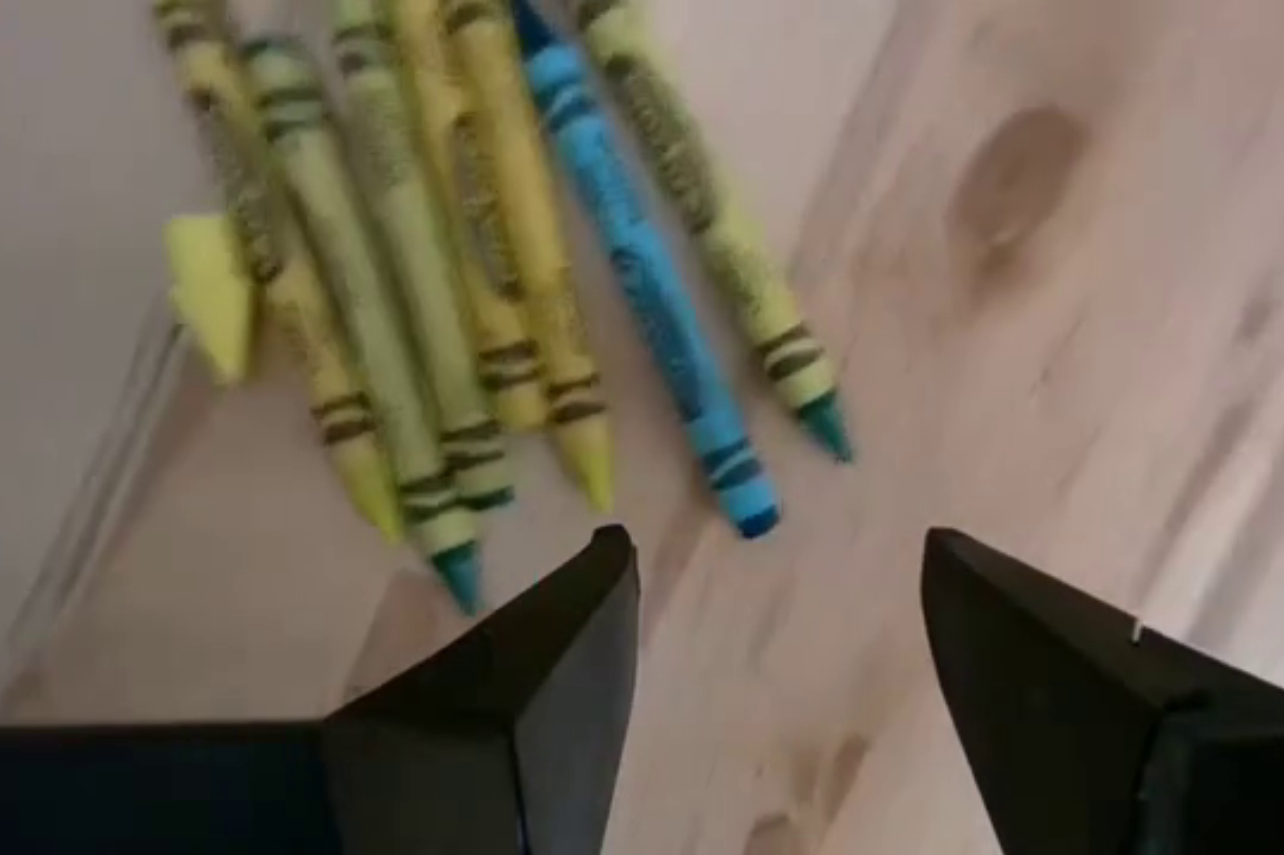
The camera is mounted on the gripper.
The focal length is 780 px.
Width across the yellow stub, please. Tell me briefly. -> My estimate is 12 millimetres.
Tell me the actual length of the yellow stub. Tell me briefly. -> 24 millimetres or so.
